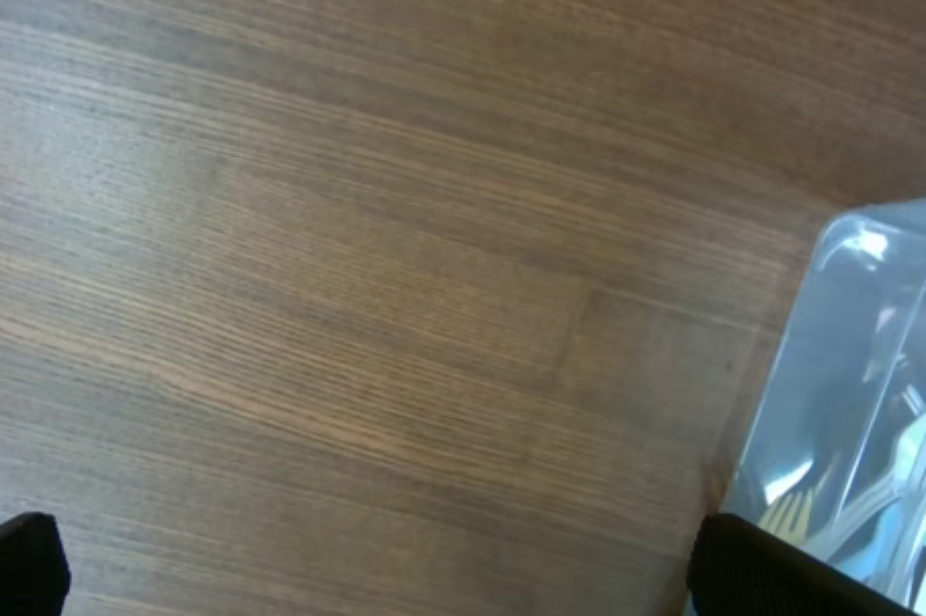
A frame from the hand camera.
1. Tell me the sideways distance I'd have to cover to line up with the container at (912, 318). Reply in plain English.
The lateral offset of the container at (912, 318) from the gripper fingertips is 239 millimeters right.
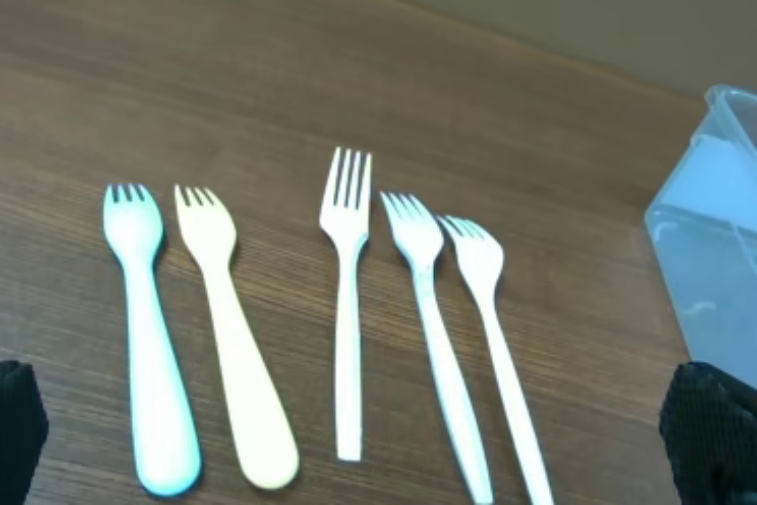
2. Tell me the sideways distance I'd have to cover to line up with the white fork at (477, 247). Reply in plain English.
The lateral offset of the white fork at (477, 247) from the gripper fingertips is 63 millimeters right.
